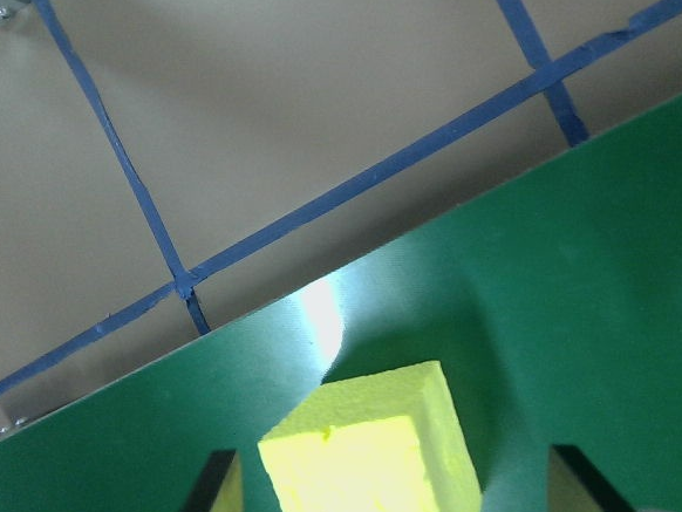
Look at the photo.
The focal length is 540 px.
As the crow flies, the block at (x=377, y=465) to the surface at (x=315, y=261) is 15.8 cm.
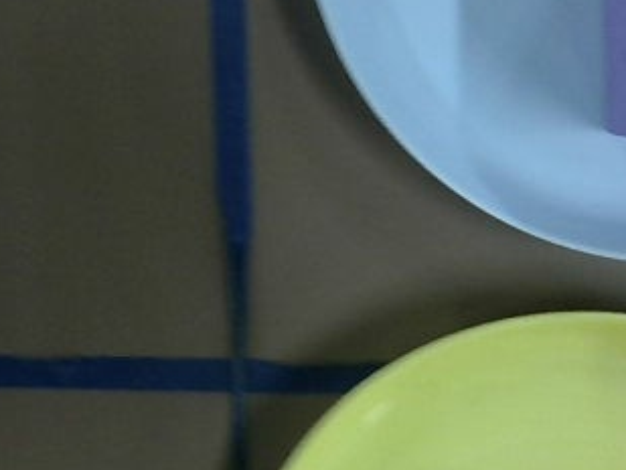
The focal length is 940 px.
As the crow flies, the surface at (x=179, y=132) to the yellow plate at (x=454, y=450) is 11.9 cm.
